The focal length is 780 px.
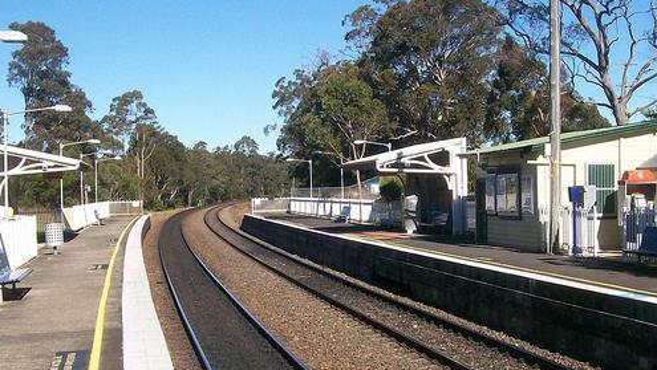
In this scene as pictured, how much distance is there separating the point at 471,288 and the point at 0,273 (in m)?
9.23

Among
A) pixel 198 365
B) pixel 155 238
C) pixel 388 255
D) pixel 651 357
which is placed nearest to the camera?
pixel 651 357

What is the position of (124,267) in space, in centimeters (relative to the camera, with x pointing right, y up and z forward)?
(-572, -230, 2199)

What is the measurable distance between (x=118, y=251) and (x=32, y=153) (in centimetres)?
526

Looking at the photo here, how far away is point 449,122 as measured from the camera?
59.2 meters

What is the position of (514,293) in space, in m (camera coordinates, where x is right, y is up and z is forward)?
(2.91, -1.70, 12.24)

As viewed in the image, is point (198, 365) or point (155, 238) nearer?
point (198, 365)

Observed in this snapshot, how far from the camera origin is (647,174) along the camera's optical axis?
1971cm

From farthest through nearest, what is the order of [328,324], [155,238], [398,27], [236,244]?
[398,27], [155,238], [236,244], [328,324]

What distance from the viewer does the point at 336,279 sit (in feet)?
69.1

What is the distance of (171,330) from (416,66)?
4980cm

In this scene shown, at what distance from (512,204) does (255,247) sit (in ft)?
46.4

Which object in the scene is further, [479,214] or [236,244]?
[236,244]

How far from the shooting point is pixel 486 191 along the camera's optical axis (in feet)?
82.3

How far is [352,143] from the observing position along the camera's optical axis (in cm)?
6051

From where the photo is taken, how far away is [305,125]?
6364 centimetres

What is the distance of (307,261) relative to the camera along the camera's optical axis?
88.9 feet

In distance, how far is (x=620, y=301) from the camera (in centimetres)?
958

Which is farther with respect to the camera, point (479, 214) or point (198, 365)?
point (479, 214)

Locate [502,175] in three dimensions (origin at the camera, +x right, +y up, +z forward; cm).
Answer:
(525, 28, 2366)

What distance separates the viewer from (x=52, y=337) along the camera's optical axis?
37.9 feet

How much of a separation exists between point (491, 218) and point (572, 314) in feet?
46.3

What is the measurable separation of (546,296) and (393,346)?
239 centimetres
